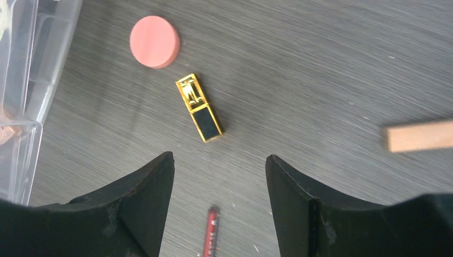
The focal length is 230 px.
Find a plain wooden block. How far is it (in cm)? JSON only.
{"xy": [420, 136], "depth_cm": 22.1}
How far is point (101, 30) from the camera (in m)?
0.282
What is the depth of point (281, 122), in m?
0.258
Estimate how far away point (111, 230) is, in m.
0.067
